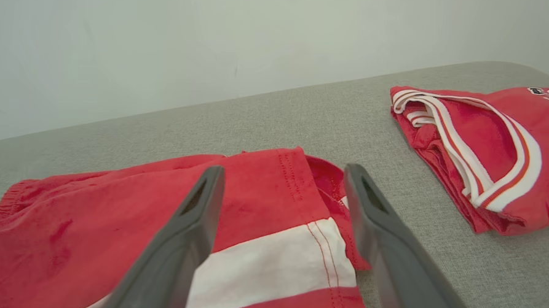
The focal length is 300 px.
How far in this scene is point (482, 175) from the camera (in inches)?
7.99

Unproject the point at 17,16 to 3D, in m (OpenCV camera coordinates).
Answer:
(-0.507, -0.273, 0.616)

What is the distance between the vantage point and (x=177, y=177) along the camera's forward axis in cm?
22.9

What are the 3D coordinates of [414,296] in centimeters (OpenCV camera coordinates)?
(3.0, 3.1, 6.2)

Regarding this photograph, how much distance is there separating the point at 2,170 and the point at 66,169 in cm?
11.8

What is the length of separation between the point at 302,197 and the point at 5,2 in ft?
2.458

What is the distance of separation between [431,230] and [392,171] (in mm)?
66

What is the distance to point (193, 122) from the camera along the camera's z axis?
422 millimetres

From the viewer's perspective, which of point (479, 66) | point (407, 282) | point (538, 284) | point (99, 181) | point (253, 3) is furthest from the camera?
point (253, 3)

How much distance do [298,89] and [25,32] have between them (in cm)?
58.2

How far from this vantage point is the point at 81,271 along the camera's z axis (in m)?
0.196

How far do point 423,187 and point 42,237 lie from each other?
11.02 inches

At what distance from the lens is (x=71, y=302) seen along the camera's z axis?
0.187 m

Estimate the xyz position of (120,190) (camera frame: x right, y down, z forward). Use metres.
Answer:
(-0.112, 0.027, 0.225)

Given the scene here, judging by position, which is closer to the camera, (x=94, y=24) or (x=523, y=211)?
(x=523, y=211)

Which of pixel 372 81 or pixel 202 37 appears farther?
pixel 202 37

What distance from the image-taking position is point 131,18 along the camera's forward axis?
0.609 meters

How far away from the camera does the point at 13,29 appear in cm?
62.9

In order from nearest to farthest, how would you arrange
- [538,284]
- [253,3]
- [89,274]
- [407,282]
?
[407,282] < [538,284] < [89,274] < [253,3]

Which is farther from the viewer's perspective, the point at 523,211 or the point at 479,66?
the point at 479,66

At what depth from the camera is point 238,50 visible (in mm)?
630

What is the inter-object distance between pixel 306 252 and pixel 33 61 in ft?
2.493

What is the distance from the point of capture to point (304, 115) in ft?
1.231
